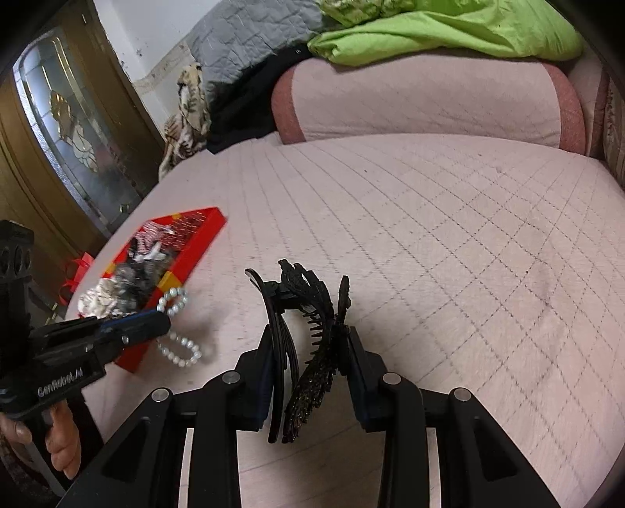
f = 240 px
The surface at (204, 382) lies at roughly 18cm from the camera.
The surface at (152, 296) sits 24cm from the camera.
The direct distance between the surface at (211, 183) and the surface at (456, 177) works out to 50cm.
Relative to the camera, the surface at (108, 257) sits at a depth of 51cm.
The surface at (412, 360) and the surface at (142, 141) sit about 141cm from each other.
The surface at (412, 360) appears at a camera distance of 15cm.
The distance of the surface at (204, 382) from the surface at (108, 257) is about 60cm.
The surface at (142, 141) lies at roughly 90cm from the camera.
